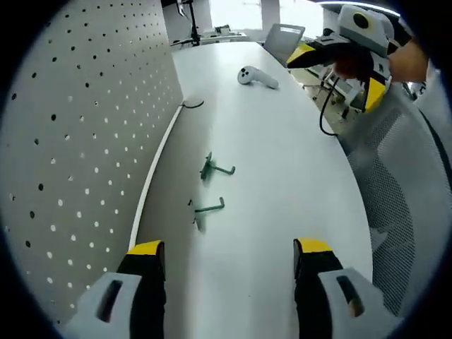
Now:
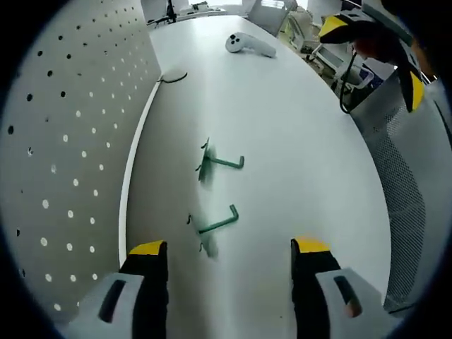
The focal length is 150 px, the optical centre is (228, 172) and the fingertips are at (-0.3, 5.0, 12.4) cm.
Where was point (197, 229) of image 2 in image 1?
[194, 209]
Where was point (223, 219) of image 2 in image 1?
[213, 205]
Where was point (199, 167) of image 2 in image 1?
[202, 170]
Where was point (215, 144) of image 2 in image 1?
[216, 157]
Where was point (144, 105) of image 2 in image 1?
[166, 126]
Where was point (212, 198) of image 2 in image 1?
[208, 192]
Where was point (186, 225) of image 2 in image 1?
[187, 206]
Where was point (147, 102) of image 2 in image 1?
[169, 123]
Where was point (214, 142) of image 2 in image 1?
[216, 155]
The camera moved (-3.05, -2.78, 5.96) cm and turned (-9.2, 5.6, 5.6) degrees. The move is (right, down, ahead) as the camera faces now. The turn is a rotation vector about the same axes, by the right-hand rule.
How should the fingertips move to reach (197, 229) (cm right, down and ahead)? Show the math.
Same point in image 1: (194, 209)
Lens distortion: small
Without the rotation = (194, 209) rotated by (9.2, -5.6, -5.6) degrees = (182, 189)
Shift in y = 189 - 229 = -40 px
Pixels from centre = 189 - 172 = 17 px
Depth = (focal length * move down - pixels from centre * move ahead) / shift = (150 * (-2.78) - 17 * 5.96) / (-40) = (-417 - 101.32) / (-40) = -518.32 / (-40) = 13.0 cm
Right of the camera ≈ -2.9 cm
Down from the camera ≈ 5.3 cm
Offset = (right, down, depth) - fingertips = (-2.9, 5.3, 13.0) - (-0.3, 5.0, 12.4) = (-2.6, 0.3, 0.6) cm
If I closed now, would that point be between the fingertips? maybe
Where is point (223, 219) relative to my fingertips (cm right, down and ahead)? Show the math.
Same point in image 1: (213, 205)
Lens distortion: small
Without the rotation = (213, 205) rotated by (9.2, -5.6, -5.6) degrees = (201, 183)
Shift in y = 183 - 219 = -36 px
Pixels from centre = 183 - 172 = 11 px
Depth = (focal length * move down - pixels from centre * move ahead) / shift = (150 * (-2.78) - 11 * 5.96) / (-36) = (-417 - 65.56) / (-36) = -482.56 / (-36) = 13.4 cm
Right of the camera = (x - centre x) * depth / focal length = (223 - 228) * 13.4 / 150 = -0.4 cm
Down from the camera = (y - centre y) * depth / focal length = (219 - 172) * 13.4 / 150 = 4.2 cm
Offset = (right, down, depth) - fingertips = (-0.4, 4.2, 13.4) - (-0.3, 5.0, 12.4) = (-0.1, -0.8, 1.0) cm
If I closed now, would that point be between the fingertips? maybe
